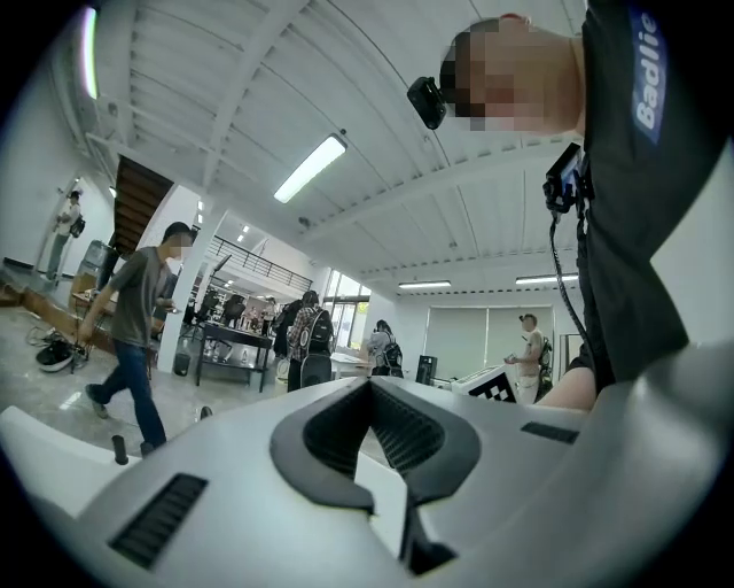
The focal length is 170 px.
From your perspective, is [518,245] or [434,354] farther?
[434,354]

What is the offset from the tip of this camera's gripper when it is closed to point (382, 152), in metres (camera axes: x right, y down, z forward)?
(0.136, -1.478, 1.338)

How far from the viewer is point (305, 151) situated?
5.041 ft

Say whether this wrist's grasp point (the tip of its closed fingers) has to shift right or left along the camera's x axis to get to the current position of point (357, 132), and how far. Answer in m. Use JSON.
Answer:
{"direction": "left", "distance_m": 0.111}

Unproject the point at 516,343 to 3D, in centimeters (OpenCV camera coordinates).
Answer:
(385.7, 130.1, 359.0)

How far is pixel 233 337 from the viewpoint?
6.617 ft

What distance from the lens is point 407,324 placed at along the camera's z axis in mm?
5158

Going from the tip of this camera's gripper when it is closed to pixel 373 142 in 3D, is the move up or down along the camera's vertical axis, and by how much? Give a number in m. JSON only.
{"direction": "up", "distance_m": 1.524}

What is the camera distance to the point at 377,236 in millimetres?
2913

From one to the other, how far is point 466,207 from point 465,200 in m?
0.12

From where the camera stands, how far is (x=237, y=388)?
2.06 meters

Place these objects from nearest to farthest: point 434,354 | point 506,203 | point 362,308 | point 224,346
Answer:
point 506,203
point 224,346
point 434,354
point 362,308

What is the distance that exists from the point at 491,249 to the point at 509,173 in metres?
1.47

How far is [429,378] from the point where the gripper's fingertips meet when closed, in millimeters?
4788

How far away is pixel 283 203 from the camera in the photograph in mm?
2458

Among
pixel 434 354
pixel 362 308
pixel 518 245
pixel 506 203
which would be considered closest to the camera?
pixel 506 203

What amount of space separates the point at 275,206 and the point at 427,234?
8.363 feet

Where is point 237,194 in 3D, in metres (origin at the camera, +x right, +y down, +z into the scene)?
(-2.192, -1.675, 2.270)

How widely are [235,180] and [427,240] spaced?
3.22m

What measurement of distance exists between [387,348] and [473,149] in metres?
2.75

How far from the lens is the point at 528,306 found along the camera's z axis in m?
3.52

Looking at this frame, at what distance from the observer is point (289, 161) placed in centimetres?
168.0

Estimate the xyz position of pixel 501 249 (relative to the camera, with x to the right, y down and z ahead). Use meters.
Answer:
(2.216, -0.734, 2.408)

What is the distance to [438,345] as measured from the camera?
15.360 ft

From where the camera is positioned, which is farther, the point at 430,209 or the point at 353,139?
the point at 430,209

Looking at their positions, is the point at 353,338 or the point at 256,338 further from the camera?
the point at 353,338

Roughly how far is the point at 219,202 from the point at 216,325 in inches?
75.62
